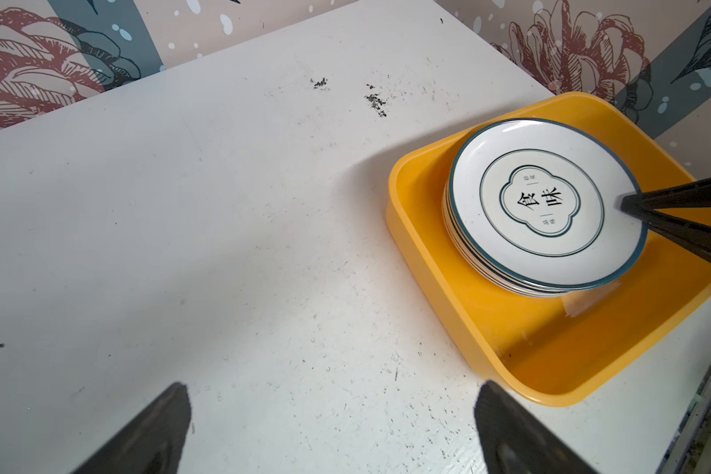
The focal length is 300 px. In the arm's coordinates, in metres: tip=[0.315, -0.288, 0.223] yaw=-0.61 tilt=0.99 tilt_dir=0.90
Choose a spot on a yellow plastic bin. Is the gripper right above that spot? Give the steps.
Yellow plastic bin: pixel (553, 346)
Where the gripper would land: (308, 405)
Error right in the picture ≈ 0.250 m
Error up in the picture ≈ 0.045 m
Picture right, in the arm's axes = (cos(yaw), sin(yaw)) = (cos(-0.61), sin(-0.61)) = (0.820, -0.573)
Picture up, in the arm's axes = (-sin(yaw), cos(yaw)) = (0.573, 0.820)
Move = error right × picture right + error up × picture up = 0.250 × (0.820, -0.573) + 0.045 × (0.573, 0.820) = (0.231, -0.106) m
Target = tip + move = (0.315, -0.288) + (0.231, -0.106) = (0.546, -0.394) m
Length of the move = √(0.231² + (-0.106)²) = 0.254 m
Lined up (within 0.02 m)? 0.254 ≥ 0.02, so no
